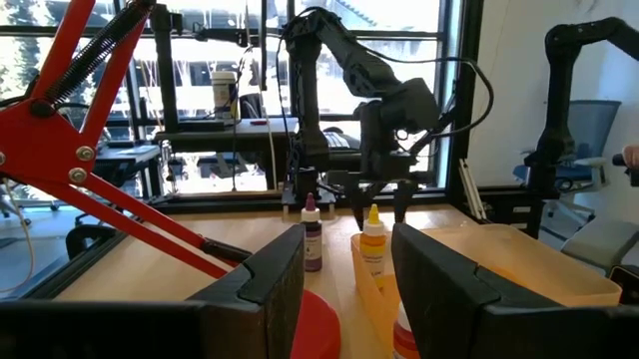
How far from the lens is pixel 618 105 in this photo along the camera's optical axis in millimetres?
2217

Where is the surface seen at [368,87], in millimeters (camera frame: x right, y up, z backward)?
(74, 153, -516)

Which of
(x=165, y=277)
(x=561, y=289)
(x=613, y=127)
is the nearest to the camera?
(x=561, y=289)

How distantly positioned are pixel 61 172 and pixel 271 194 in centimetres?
64.7

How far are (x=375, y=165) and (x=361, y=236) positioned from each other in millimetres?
117

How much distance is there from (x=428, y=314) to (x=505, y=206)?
33.39 inches

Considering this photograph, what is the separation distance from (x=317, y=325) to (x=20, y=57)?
8.862 feet

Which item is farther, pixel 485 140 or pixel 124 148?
pixel 485 140

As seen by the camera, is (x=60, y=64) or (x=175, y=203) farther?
(x=175, y=203)

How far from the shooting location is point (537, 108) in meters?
2.680

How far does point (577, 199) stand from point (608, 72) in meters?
0.966

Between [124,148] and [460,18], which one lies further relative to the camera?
[124,148]

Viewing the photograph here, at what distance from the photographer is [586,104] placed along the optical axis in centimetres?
221.6

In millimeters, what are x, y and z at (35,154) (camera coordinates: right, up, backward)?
(-169, 17, -188)

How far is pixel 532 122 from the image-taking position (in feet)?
8.951

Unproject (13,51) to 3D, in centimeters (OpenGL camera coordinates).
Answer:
(-193.3, 82.5, -200.2)

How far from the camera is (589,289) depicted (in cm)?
36.3

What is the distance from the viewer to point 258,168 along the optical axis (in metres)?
1.183

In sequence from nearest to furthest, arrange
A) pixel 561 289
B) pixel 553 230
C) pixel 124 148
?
pixel 561 289
pixel 124 148
pixel 553 230

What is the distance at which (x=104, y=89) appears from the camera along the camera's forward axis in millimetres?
211

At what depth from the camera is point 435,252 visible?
8.1cm

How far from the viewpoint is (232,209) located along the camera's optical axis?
2.557 feet

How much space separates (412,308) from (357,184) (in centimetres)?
42.4
